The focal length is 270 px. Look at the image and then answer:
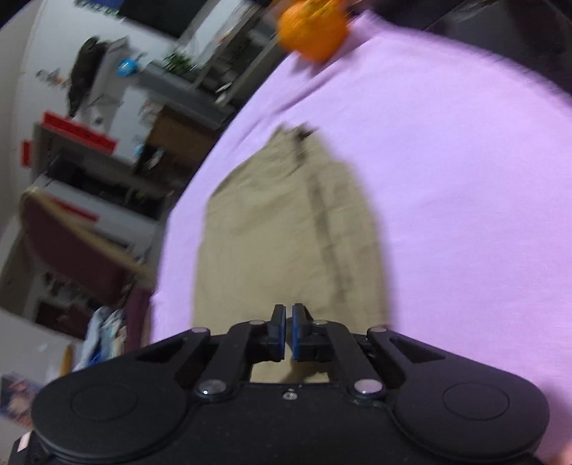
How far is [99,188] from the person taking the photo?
10.206 ft

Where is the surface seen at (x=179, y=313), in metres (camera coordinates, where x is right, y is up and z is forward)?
(-0.187, -0.113, 0.407)

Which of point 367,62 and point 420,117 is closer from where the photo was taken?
point 420,117

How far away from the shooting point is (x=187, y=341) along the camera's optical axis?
0.078 metres

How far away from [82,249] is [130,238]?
10.688 feet

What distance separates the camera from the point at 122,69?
1595mm

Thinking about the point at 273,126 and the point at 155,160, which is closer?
the point at 273,126

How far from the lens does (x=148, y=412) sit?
0.137 feet

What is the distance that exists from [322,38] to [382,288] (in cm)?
30.2

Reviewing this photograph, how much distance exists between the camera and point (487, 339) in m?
0.089

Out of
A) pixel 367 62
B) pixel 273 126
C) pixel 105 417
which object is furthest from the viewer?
pixel 273 126

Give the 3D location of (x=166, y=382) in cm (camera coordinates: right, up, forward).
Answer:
(-3.0, -3.3, 5.3)

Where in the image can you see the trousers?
[286, 229]

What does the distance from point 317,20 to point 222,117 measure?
2277mm

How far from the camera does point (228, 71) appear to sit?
191.3 cm

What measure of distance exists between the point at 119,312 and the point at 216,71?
7.161 ft

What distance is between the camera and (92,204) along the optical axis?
9.268 ft

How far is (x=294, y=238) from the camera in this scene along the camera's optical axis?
194 mm
